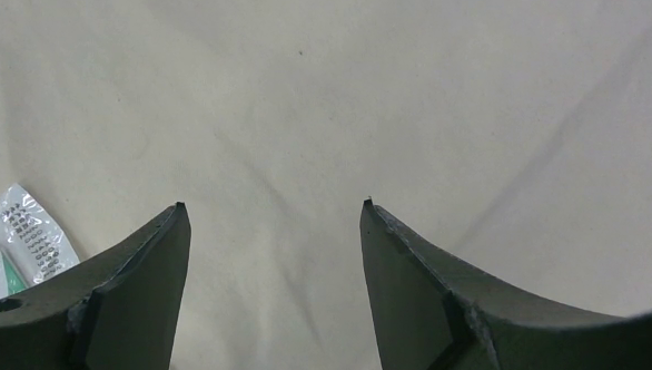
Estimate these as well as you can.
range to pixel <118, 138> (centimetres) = 25.0
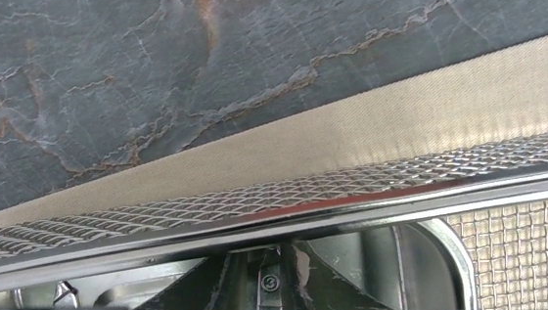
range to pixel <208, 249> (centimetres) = 8.8
